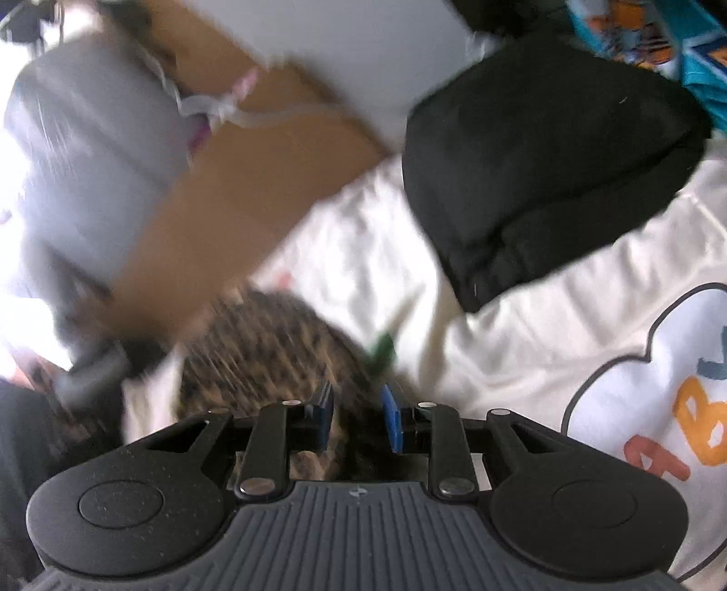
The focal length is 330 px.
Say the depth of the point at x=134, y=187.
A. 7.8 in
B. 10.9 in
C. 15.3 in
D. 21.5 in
D. 21.5 in
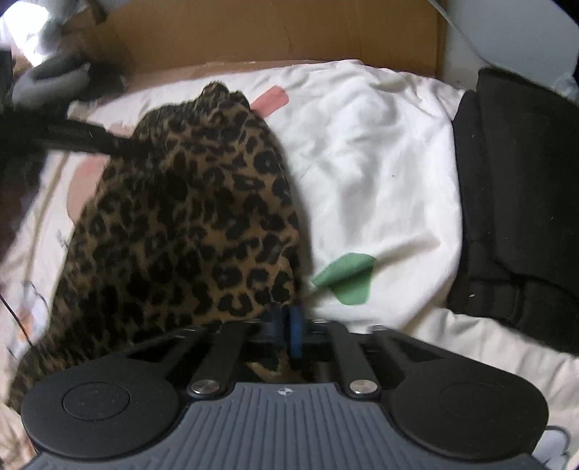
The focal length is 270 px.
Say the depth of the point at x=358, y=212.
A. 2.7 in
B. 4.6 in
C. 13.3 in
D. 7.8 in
D. 7.8 in
